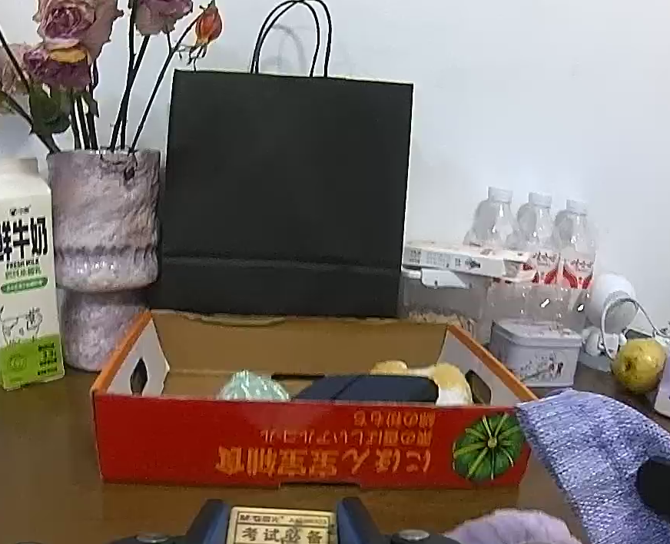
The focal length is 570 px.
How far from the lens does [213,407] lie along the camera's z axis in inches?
14.26

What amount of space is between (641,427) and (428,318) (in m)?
0.46

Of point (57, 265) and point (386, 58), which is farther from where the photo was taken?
point (386, 58)

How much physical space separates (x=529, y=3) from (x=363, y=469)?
657mm

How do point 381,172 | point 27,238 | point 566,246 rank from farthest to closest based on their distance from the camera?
1. point 566,246
2. point 381,172
3. point 27,238

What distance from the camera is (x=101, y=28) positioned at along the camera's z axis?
17.61 inches

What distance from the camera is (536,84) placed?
72.6cm

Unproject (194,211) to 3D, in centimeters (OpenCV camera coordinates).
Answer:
(-14.2, -6.4, 57.4)

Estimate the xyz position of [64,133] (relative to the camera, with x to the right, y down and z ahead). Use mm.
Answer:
(-270, -151, 530)

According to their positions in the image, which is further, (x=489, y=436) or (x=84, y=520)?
(x=489, y=436)

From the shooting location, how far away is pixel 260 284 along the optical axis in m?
0.59

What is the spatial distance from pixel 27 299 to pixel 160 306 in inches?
5.54

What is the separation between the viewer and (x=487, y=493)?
0.40 m

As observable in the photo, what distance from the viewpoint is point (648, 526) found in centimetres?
17.7

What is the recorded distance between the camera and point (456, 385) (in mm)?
466

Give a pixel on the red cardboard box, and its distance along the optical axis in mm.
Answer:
[287,447], 376 mm

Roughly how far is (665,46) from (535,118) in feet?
0.97

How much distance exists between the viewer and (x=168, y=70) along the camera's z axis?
0.64 metres
